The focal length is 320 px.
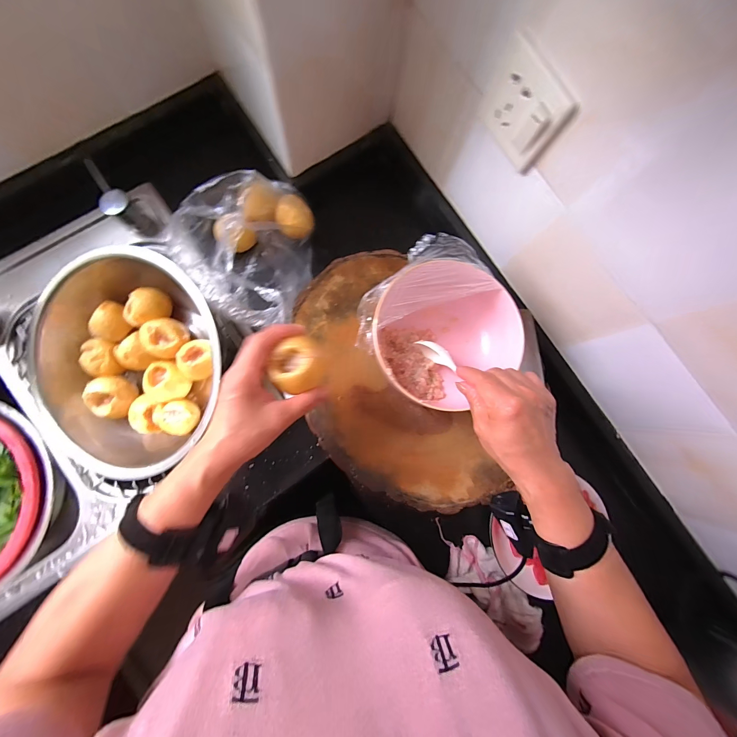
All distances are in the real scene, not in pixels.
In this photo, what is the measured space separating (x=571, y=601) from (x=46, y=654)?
42.2cm

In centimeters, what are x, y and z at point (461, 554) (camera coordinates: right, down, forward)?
(14.1, 28.1, 48.5)

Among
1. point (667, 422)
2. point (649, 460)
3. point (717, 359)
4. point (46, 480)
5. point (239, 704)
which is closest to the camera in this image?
point (239, 704)

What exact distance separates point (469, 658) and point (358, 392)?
29.3 cm

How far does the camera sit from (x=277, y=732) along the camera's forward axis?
15.8 cm

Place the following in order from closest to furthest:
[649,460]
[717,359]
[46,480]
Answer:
[717,359] < [649,460] < [46,480]

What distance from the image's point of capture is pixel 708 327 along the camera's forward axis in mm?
302

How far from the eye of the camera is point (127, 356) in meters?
0.486

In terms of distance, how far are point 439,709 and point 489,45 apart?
520 millimetres

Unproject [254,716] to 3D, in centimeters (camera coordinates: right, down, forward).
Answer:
(-5.7, 17.5, 16.2)

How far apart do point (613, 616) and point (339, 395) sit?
0.347m

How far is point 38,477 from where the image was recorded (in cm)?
54.2

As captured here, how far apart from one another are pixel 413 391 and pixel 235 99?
52.7cm

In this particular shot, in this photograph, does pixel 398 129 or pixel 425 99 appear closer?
pixel 425 99

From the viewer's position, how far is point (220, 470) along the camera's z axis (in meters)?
0.284

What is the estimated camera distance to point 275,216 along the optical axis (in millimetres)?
491

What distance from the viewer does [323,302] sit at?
45.0 centimetres

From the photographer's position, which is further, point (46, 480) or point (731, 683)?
point (46, 480)

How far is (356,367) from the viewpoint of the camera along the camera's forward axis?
443mm

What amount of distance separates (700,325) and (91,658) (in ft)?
1.908

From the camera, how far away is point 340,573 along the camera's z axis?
0.886 feet

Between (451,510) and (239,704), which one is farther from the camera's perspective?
(451,510)

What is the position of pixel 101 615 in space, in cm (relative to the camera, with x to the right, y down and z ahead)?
(-20.1, 18.6, 24.2)
